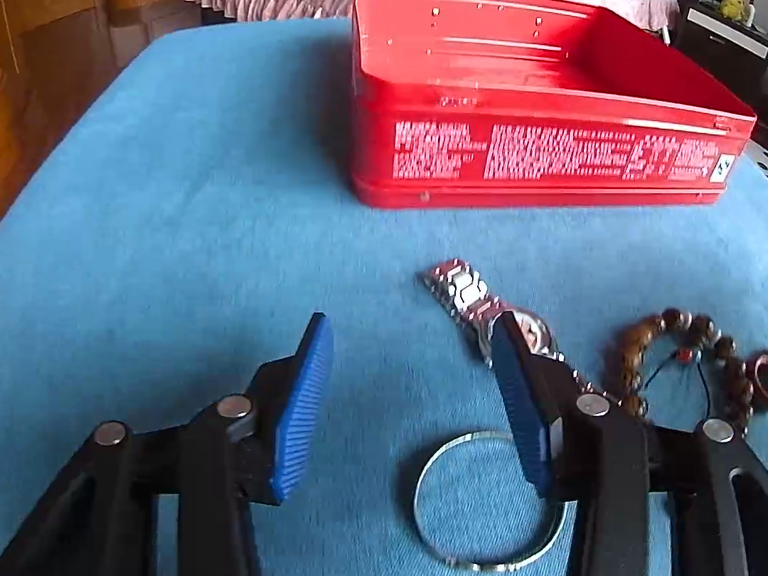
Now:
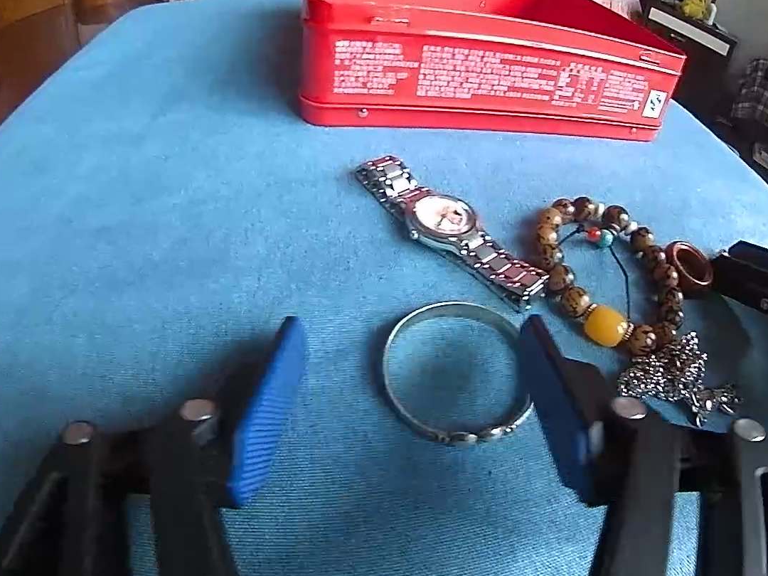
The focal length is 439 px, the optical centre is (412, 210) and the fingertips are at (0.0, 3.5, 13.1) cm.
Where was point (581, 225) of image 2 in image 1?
[671, 345]
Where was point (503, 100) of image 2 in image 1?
[574, 178]
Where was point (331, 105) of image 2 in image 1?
[389, 189]
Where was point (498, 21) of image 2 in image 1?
[571, 97]
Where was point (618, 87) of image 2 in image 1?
[689, 156]
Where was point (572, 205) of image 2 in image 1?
[662, 320]
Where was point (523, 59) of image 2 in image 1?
[597, 135]
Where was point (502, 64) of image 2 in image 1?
[575, 141]
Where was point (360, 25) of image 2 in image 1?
[424, 107]
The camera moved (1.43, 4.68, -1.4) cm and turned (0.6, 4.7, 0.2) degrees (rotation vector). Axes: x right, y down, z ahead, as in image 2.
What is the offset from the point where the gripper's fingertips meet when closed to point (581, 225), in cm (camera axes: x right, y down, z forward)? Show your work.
Match in image 1: (671, 345)
Lens distortion: too large to triangulate
Depth by eye ≈ 17.4 cm
Right of the camera ≈ 7.1 cm
Down from the camera ≈ 0.7 cm
From the fingertips = (right, down, depth) - fingertips = (7.1, 0.7, 17.4) - (0.0, 3.5, 13.1) = (7.1, -2.8, 4.3) cm
Between the fingers? no
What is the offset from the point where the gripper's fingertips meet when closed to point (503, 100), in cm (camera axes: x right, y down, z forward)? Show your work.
Match in image 1: (574, 178)
Lens distortion: small
Corrected for the turn = (574, 178) rotated by (-0.6, -4.7, -0.2) degrees = (534, 183)
Disparity in y = 183 - 100 = 83 px
Pixels from centre = 183 - 210 = -27 px
Depth = (focal length · move down - pixels from centre · move ahead) / disparity = (439 · 4.68 - (-27) · (-1.4)) / 83 = (2054.52 - 37.8) / 83 = 2016.72 / 83 = 24.3 cm
Right of the camera ≈ 5.2 cm
Down from the camera ≈ -6.3 cm
From the fingertips = (right, down, depth) - fingertips = (5.2, -6.3, 24.3) - (0.0, 3.5, 13.1) = (5.2, -9.8, 11.2) cm
Between the fingers? no
